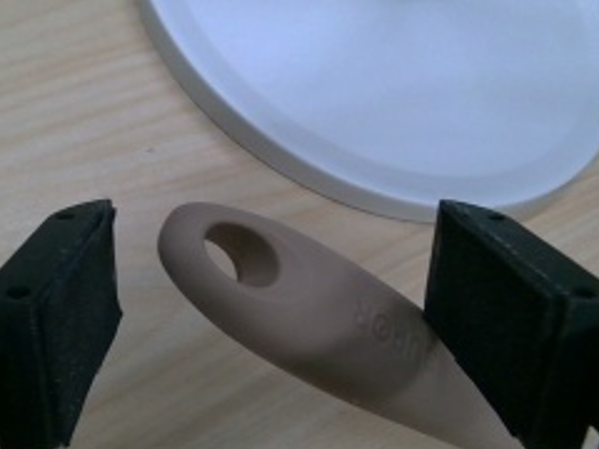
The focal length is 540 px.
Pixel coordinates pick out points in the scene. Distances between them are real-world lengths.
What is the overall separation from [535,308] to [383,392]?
0.035 meters

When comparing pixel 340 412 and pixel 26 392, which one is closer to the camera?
pixel 26 392

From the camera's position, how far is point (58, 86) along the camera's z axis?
0.163 meters

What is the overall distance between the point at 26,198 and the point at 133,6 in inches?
3.19

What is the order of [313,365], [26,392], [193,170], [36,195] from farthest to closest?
[193,170]
[36,195]
[313,365]
[26,392]

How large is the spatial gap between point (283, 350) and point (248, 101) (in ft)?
0.322

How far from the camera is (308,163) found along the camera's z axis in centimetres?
17.3

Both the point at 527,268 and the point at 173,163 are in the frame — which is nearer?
the point at 527,268

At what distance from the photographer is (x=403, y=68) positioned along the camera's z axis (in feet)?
0.670

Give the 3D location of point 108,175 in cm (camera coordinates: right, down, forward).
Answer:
(-5.7, -1.5, 15.8)

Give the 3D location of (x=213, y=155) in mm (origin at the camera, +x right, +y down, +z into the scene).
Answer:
(-28, -22, 173)

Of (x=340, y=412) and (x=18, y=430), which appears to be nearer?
(x=18, y=430)

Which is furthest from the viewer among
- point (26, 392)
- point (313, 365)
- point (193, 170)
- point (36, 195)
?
point (193, 170)

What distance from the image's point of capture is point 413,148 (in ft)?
0.627

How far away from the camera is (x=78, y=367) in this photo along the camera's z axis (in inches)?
3.18

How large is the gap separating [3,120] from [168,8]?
6.4 centimetres

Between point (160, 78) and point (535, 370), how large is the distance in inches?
5.62

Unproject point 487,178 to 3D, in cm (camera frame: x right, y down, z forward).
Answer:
(6.5, -1.6, 19.7)

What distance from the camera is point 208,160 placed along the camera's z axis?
0.564 ft

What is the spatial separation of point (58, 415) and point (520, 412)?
0.225ft

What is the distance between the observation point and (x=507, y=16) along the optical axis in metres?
0.237

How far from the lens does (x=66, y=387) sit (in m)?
0.075

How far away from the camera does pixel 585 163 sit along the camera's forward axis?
0.216 metres
